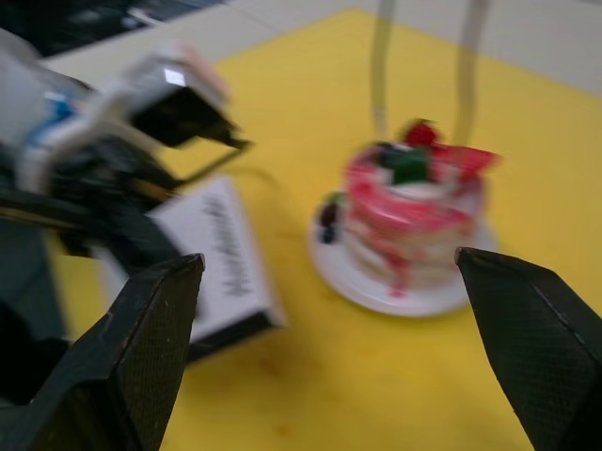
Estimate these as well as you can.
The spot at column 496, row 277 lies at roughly 3.3 inches from the camera.
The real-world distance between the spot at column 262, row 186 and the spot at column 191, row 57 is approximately 6.2 inches.
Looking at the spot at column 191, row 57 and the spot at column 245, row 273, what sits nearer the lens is the spot at column 245, row 273.
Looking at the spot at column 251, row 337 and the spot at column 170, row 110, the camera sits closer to the spot at column 251, row 337.
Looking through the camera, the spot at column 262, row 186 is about 13.3 inches away.
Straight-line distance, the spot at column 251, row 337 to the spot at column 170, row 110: 5.2 inches.
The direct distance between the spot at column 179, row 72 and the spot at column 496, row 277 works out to 6.8 inches.
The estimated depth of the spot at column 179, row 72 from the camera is 7.3 inches.
